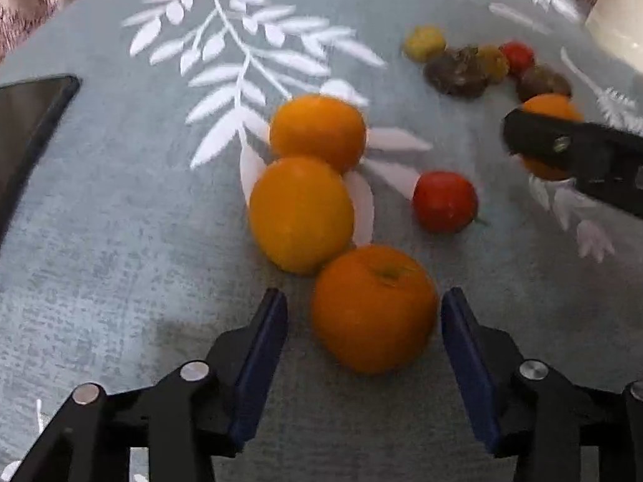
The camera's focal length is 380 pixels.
Q1. Is the small red tomato @ x=446, y=202's width under 0.5 inches?
A1. no

Q2. is the orange @ x=373, y=298 over 2.7 inches wide
A2. no

Q3. Out of the orange @ x=373, y=298 and the small red tomato @ x=446, y=202, which one is the farther away?
A3. The small red tomato is farther.

